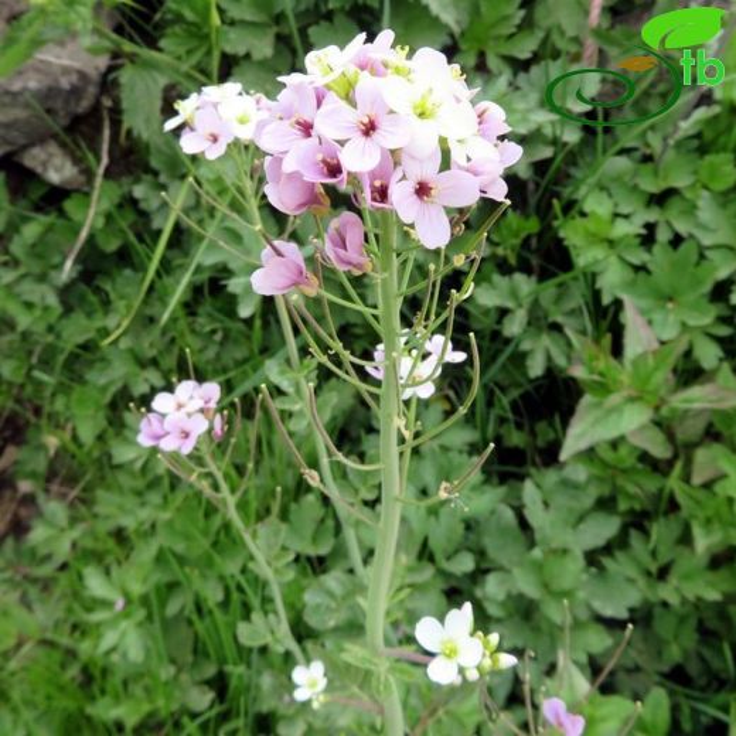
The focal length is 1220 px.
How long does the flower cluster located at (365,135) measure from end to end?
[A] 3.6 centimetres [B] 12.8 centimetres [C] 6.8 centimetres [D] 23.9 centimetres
C
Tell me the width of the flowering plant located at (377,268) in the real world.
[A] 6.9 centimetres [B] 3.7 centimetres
A
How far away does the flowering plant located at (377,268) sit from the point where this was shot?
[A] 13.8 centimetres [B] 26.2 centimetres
B
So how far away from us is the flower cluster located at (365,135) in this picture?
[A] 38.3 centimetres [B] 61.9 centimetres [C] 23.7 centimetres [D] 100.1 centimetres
C
